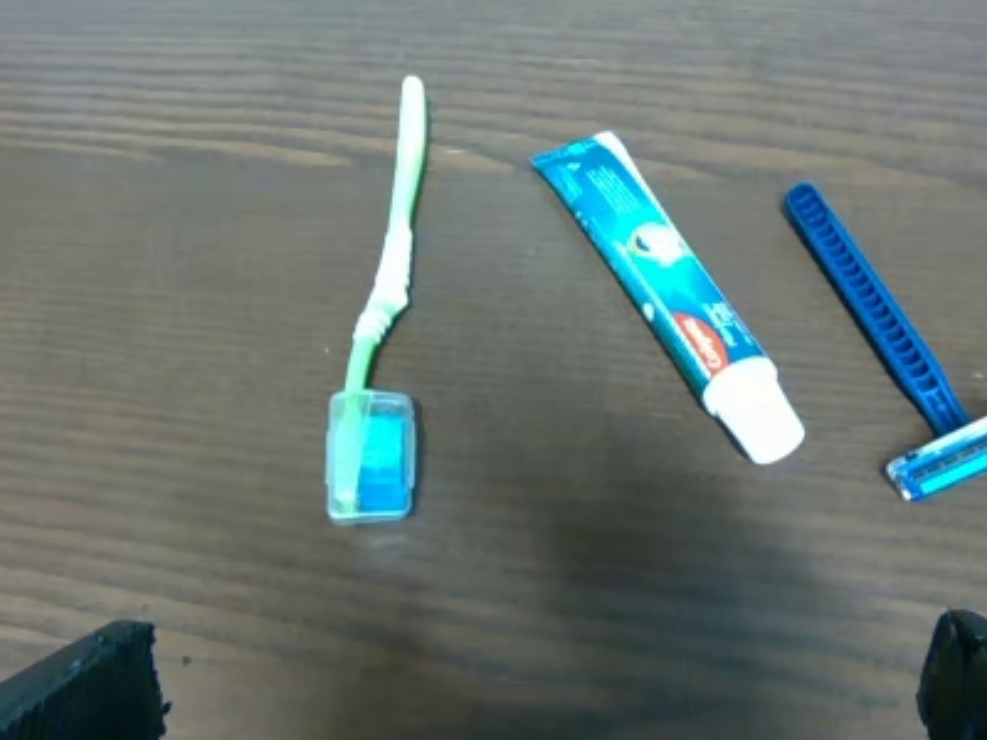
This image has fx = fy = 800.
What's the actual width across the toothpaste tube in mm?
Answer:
Somewhere near 23 millimeters.
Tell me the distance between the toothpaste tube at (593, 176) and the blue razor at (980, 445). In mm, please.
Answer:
Best guess: 142 millimeters.
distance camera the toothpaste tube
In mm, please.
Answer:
I'd say 269 millimeters.
